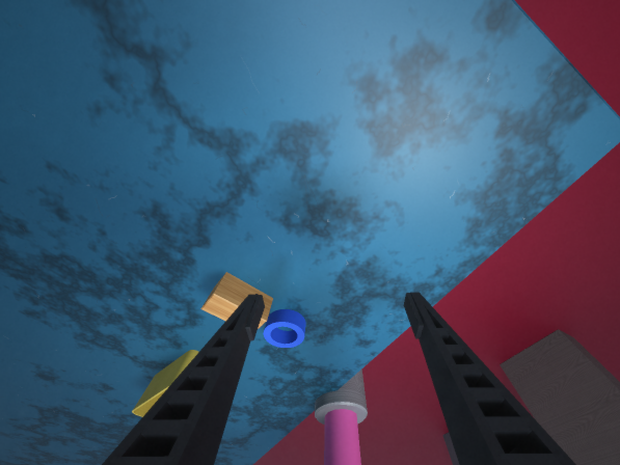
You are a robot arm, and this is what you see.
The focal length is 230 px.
- The block at 233,297 — left of the gripper or not?
= yes
- The roll of tape at 284,335 — left of the gripper or not?
= yes
- The spot at pixel 142,200 — left of the gripper or not?
= yes
- The spot at pixel 224,65 — left of the gripper or not?
= yes
- The spot at pixel 277,168 — left of the gripper or not?
= yes
